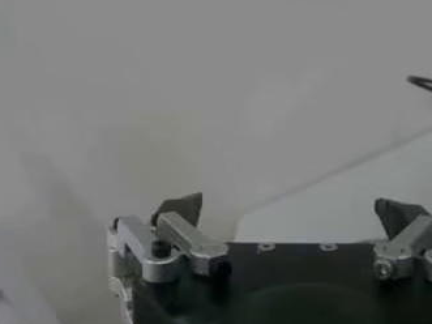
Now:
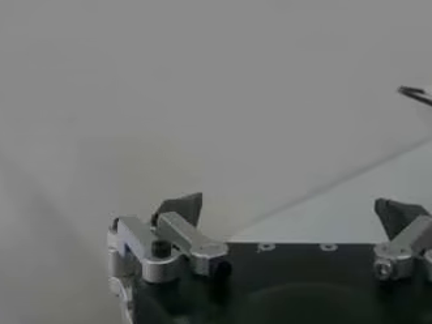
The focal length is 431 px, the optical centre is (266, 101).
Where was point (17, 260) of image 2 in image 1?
[33, 239]
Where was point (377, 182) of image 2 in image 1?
[383, 171]
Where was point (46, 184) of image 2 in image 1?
[62, 166]
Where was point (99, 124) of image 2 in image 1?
[114, 108]
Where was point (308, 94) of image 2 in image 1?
[318, 82]
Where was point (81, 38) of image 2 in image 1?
[97, 24]
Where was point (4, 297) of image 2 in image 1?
[21, 273]
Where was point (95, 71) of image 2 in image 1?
[111, 56]
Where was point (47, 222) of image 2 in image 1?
[62, 203]
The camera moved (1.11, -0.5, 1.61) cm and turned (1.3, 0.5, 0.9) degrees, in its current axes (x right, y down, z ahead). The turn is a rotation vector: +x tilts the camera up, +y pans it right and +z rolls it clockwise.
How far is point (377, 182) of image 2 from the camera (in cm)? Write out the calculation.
Same point in image 1: (383, 171)
Lens distortion: small
Without the rotation = (383, 171) rotated by (-1.3, -0.5, -0.9) degrees = (381, 179)
Disparity in x = 381 - 377 = 4 px, too small to triangulate
Estimated depth: about 65.1 cm
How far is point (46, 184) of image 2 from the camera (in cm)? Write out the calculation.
Same point in image 1: (62, 166)
Lens distortion: small
Without the rotation = (62, 166) rotated by (-1.3, -0.5, -0.9) degrees = (58, 180)
Disparity in x = 58 - 46 = 12 px
Pixels from centre = 58 - 266 = -208 px
Depth = (focal length * move right - pixels from centre * move ahead) / disparity = (431 * 1.11 - (-208) * 1.61) / 12 = (478.41 - (-334.88)) / 12 = 813.29 / 12 = 67.8 cm
